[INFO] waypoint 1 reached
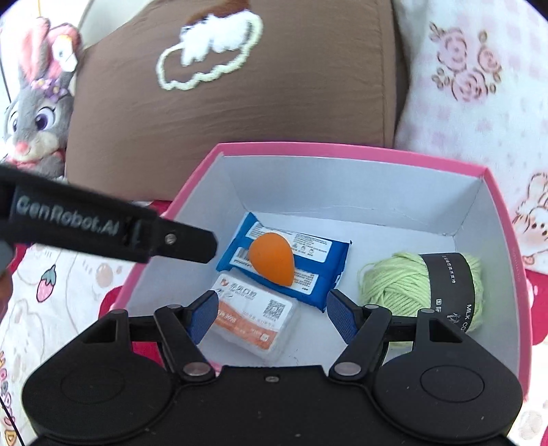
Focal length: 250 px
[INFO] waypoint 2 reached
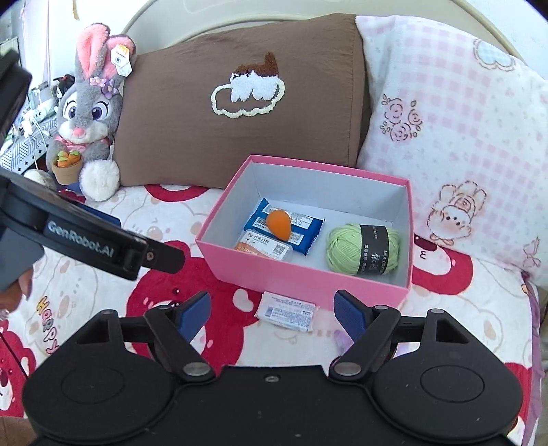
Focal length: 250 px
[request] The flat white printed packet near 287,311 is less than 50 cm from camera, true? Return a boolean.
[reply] true
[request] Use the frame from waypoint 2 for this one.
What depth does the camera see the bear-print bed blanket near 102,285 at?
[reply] 42.3 cm
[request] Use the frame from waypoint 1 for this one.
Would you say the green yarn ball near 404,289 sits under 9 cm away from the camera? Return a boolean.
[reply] false
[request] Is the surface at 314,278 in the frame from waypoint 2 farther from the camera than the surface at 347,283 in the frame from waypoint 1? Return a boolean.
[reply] true
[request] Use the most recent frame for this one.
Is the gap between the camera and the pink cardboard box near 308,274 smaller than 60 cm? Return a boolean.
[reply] true
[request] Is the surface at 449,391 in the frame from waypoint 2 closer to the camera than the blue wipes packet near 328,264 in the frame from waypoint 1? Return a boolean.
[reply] true
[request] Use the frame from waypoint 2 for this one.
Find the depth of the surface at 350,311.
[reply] 10.8 cm
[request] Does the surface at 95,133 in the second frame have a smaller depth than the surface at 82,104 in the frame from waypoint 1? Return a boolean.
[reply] false
